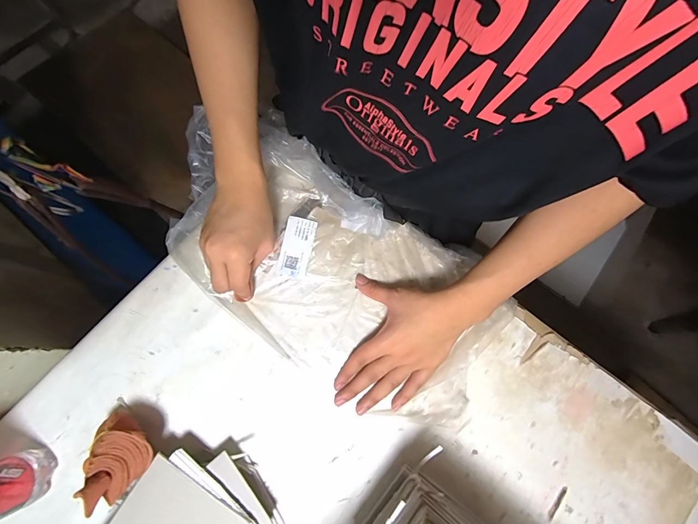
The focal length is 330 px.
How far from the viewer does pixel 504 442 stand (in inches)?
15.16

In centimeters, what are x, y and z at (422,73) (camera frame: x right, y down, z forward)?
(5.1, -13.0, 22.6)

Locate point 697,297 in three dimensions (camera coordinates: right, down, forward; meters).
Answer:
(1.413, 0.142, 1.323)

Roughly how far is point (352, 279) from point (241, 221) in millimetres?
159

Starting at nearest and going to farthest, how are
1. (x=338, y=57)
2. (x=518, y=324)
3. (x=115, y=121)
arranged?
(x=338, y=57) < (x=518, y=324) < (x=115, y=121)

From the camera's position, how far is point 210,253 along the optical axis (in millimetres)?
348

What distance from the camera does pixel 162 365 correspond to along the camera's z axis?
0.40 metres

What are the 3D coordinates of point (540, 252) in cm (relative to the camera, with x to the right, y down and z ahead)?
(19.3, -1.0, 32.9)

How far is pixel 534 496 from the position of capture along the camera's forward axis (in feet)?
1.22

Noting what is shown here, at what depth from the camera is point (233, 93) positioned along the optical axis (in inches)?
13.68

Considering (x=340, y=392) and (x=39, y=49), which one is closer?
(x=340, y=392)

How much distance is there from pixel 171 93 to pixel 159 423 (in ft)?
5.62

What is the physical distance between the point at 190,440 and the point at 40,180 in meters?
0.41

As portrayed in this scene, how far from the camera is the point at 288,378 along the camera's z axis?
0.40 meters

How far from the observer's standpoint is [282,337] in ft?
1.36

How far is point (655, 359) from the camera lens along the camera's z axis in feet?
4.15

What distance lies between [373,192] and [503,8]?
9.31 inches

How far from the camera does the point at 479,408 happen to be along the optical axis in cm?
39.1

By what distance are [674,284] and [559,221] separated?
159.8 centimetres

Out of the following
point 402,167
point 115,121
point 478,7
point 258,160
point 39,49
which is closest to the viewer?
point 478,7

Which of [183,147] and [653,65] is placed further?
[183,147]

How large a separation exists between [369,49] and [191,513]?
450 mm

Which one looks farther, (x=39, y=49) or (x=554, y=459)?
(x=39, y=49)
